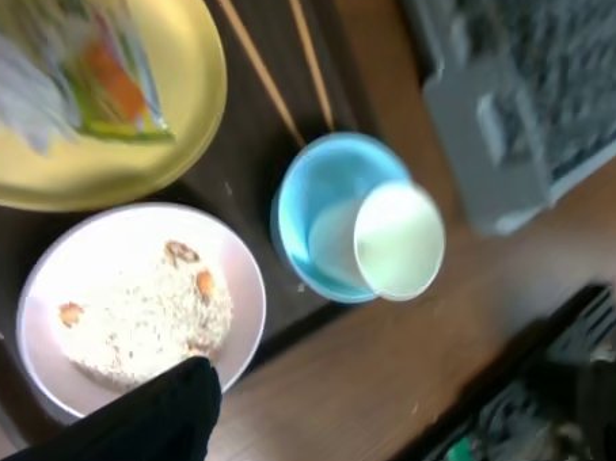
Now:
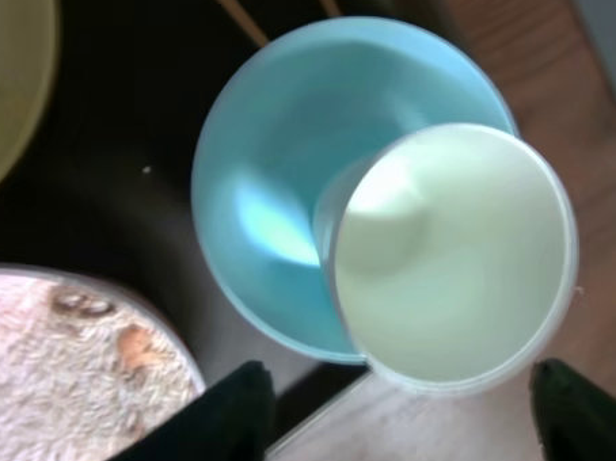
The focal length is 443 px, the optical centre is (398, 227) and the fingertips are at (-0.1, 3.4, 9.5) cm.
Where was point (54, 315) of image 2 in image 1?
[167, 256]
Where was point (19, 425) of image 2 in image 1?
[144, 312]
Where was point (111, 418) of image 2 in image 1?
[193, 317]
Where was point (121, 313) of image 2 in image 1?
[200, 263]
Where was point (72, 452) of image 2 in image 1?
[171, 330]
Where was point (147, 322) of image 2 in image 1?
[214, 271]
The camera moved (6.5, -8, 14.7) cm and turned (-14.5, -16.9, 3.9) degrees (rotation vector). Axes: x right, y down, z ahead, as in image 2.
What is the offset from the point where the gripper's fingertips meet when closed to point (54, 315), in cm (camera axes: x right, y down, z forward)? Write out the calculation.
In image 1: (167, 256)
Lens distortion: small
Corrected for the turn = (167, 256) rotated by (14.5, 16.9, -3.9) degrees = (312, 155)
Shift in x = 312 − 54 = 258 px
Pixels from centre = 312 − 398 = -86 px
Depth = (focal length × move right − pixels from centre × move ahead) / shift = (443 × 6.5 − (-86) × 14.7) / 258 = (2879.5 − (-1264.2)) / 258 = 4143.7 / 258 = 16.1 cm
Right of the camera ≈ -12.7 cm
Down from the camera ≈ 3.2 cm
Offset = (right, down, depth) − fingertips = (-12.7, 3.2, 16.1) − (-0.1, 3.4, 9.5) = (-12.6, -0.2, 6.6) cm
Is that point where the fingertips would close? no
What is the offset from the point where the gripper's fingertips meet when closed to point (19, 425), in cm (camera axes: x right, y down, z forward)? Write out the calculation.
In image 1: (144, 312)
Lens distortion: small
Corrected for the turn = (144, 312) rotated by (14.5, 16.9, -3.9) degrees = (301, 206)
Shift in x = 301 − 19 = 282 px
Pixels from centre = 301 − 398 = -97 px
Depth = (focal length × move right − pixels from centre × move ahead) / shift = (443 × 6.5 − (-97) × 14.7) / 282 = (2879.5 − (-1425.9)) / 282 = 4305.4 / 282 = 15.3 cm
Right of the camera ≈ -13.3 cm
Down from the camera ≈ 6.9 cm
Offset = (right, down, depth) − fingertips = (-13.3, 6.9, 15.3) − (-0.1, 3.4, 9.5) = (-13.2, 3.5, 5.8) cm
Is that point where the fingertips would close? no
